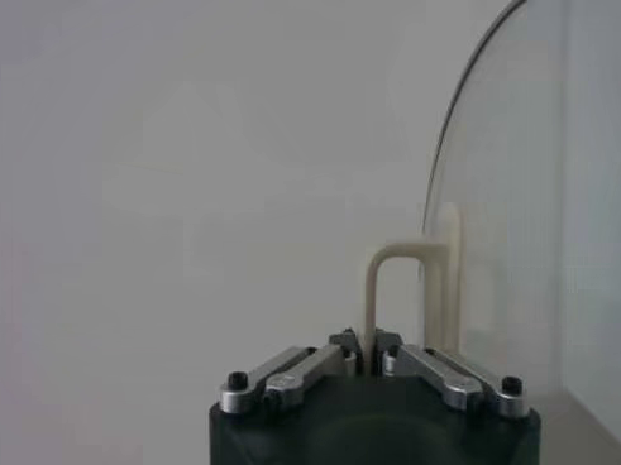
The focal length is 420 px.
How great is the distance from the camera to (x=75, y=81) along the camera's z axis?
60.8cm

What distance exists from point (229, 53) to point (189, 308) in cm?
36.8

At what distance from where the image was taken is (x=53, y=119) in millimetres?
619

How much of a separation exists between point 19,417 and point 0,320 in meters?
0.16

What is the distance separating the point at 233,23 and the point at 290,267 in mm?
340

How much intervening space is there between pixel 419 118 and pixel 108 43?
17.14 inches

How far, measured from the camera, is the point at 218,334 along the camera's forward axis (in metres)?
0.64

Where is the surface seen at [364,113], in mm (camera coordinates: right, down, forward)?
(74, -160, 558)

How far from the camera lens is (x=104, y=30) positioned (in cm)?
59.2

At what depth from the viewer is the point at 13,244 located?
65.7 centimetres

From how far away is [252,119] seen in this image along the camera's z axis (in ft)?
1.92

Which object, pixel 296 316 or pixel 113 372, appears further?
pixel 113 372

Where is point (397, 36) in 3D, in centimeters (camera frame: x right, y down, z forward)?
(11.5, -25.6, 53.9)

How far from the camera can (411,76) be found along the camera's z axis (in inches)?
21.35

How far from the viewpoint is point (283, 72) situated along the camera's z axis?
570 mm

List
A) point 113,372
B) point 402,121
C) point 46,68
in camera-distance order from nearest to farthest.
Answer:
1. point 402,121
2. point 46,68
3. point 113,372
